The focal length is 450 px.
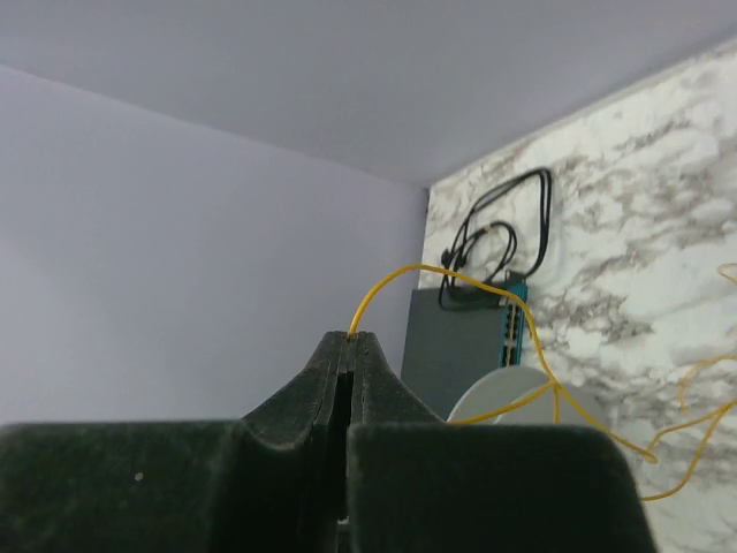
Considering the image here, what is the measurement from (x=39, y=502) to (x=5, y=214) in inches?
37.43

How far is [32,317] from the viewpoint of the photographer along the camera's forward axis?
764 mm

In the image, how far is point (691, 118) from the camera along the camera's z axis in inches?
21.12

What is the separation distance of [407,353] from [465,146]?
427 millimetres

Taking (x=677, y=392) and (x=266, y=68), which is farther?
(x=266, y=68)

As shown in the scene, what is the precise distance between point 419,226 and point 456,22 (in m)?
0.583

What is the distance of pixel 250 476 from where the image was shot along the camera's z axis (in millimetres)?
37

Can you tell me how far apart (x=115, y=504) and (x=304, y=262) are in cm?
95.7

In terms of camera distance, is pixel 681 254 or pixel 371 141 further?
pixel 371 141

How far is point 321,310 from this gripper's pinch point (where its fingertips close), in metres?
0.844

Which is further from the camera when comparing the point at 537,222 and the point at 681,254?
the point at 537,222

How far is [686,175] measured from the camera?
528 millimetres

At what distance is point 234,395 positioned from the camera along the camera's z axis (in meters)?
0.893

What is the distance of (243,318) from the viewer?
913 millimetres

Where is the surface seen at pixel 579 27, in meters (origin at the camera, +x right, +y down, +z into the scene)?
(0.249, -0.301, 0.534)

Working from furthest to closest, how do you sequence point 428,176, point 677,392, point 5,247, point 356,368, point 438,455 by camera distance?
1. point 428,176
2. point 5,247
3. point 677,392
4. point 356,368
5. point 438,455

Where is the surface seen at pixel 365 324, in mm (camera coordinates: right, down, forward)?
(-13, 102, 1024)

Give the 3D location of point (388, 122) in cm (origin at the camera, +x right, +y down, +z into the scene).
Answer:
(3.1, -28.3, 81.8)

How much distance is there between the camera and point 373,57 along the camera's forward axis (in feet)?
2.099

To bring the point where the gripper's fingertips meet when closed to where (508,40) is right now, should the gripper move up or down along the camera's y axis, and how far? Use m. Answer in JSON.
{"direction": "up", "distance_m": 0.325}

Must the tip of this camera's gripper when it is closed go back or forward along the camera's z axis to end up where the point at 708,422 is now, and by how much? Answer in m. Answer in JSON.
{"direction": "forward", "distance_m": 0.311}

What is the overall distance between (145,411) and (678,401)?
0.831 metres

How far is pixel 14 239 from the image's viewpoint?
0.761 metres

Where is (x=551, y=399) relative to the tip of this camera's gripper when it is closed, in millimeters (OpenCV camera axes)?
(214, 120, 373)

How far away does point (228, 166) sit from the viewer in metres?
0.925

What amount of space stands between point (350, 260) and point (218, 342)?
332 mm

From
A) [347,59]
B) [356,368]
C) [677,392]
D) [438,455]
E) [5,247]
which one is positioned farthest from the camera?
[5,247]
